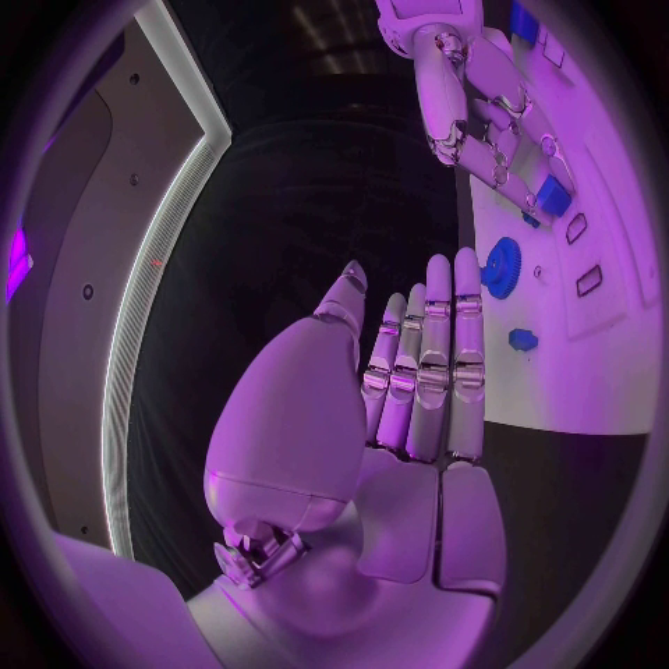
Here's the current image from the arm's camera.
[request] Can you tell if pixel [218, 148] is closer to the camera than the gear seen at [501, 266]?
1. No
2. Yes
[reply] 1
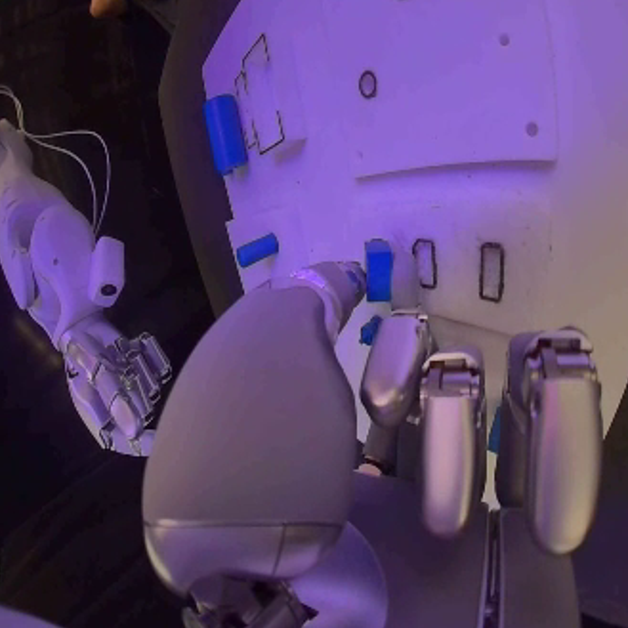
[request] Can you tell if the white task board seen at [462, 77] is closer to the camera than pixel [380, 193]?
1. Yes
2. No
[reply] 1
